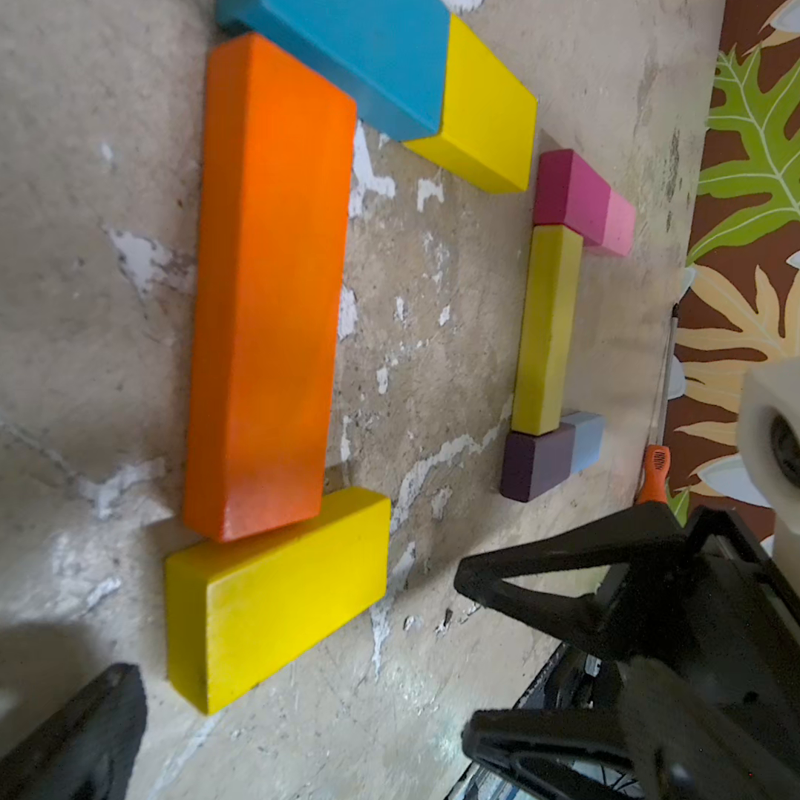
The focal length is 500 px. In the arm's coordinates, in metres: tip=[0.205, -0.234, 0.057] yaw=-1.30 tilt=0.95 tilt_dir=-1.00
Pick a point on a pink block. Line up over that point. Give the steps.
Pink block: pixel (572, 190)
Where the gripper would land: (278, 625)
Gap right in the picture ≈ 0.168 m
Gap up in the picture ≈ 0.109 m
Picture right, in the arm's axes = (cos(yaw), sin(yaw)) = (cos(-1.30), sin(-1.30)) = (0.267, -0.964)
Picture up, in the arm's axes = (-sin(yaw), cos(yaw)) = (0.964, 0.267)
Move = gap right × picture right + gap up × picture up = 0.168 × (0.267, -0.964) + 0.109 × (0.964, 0.267) = (0.150, -0.133) m
Goal = tip + move = (0.205, -0.234) + (0.150, -0.133) = (0.355, -0.367) m
Distance to move = √(0.150² + (-0.133)²) = 0.200 m
Lined up already (within 0.02 m)? 0.200 ≥ 0.02, so no
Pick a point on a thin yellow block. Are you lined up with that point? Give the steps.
Thin yellow block: pixel (260, 595)
Where the gripper would land: (278, 625)
Gap right in the picture ≈ -0.005 m
Gap up in the picture ≈ 0.010 m
Picture right, in the arm's axes = (cos(yaw), sin(yaw)) = (cos(-1.30), sin(-1.30)) = (0.267, -0.964)
Picture up, in the arm's axes = (-sin(yaw), cos(yaw)) = (0.964, 0.267)
Move = gap right × picture right + gap up × picture up = -0.005 × (0.267, -0.964) + 0.010 × (0.964, 0.267) = (0.008, 0.007) m
Goal = tip + move = (0.205, -0.234) + (0.008, 0.007) = (0.213, -0.227) m
Distance to move = √(0.008² + 0.007²) = 0.011 m
Lined up (within 0.02 m)? 0.011 < 0.02, so yes
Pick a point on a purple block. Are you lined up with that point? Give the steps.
Purple block: pixel (538, 456)
Where the gripper would land: (278, 625)
Gap right in the picture ≈ 0.157 m
Gap up in the picture ≈ -0.003 m
Picture right, in the arm's axes = (cos(yaw), sin(yaw)) = (cos(-1.30), sin(-1.30)) = (0.267, -0.964)
Picture up, in the arm's axes = (-sin(yaw), cos(yaw)) = (0.964, 0.267)
Move = gap right × picture right + gap up × picture up = 0.157 × (0.267, -0.964) + (-0.003) × (0.964, 0.267) = (0.039, -0.152) m
Goal = tip + move = (0.205, -0.234) + (0.039, -0.152) = (0.244, -0.386) m
Distance to move = √(0.039² + (-0.152)²) = 0.157 m
Lined up (within 0.02 m)? 0.157 ≥ 0.02, so no
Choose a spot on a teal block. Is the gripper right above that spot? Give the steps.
Teal block: pixel (364, 26)
Where the gripper would land: (278, 625)
Gap right in the picture ≈ 0.030 m
Gap up in the picture ≈ 0.122 m
Picture right, in the arm's axes = (cos(yaw), sin(yaw)) = (cos(-1.30), sin(-1.30)) = (0.267, -0.964)
Picture up, in the arm's axes = (-sin(yaw), cos(yaw)) = (0.964, 0.267)
Move = gap right × picture right + gap up × picture up = 0.030 × (0.267, -0.964) + 0.122 × (0.964, 0.267) = (0.126, 0.004) m
Goal = tip + move = (0.205, -0.234) + (0.126, 0.004) = (0.331, -0.230) m
Distance to move = √(0.126² + 0.004²) = 0.126 m
Lined up (within 0.02 m)? 0.126 ≥ 0.02, so no
